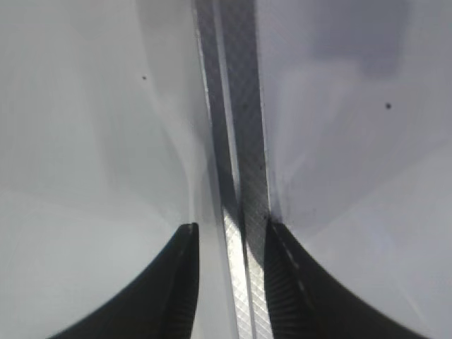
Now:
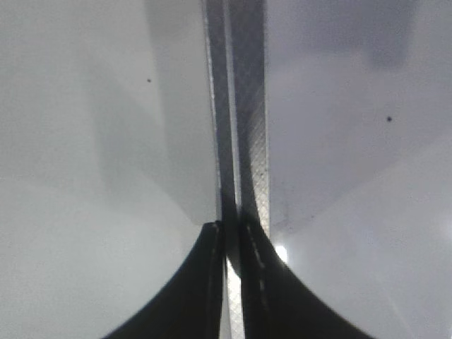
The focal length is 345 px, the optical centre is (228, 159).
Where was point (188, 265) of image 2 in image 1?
on the gripper
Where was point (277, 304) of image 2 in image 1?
on the gripper
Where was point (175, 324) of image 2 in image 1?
on the gripper
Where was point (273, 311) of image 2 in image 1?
on the gripper
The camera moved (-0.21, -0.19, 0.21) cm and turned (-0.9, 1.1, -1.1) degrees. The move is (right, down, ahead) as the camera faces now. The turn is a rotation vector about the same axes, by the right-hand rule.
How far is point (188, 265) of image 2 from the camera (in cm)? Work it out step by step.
Same point in image 1: it moves with the camera, so can't triangulate
Depth ≈ 8.9 cm
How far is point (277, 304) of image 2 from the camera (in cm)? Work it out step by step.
Same point in image 1: it moves with the camera, so can't triangulate
Depth ≈ 7.3 cm
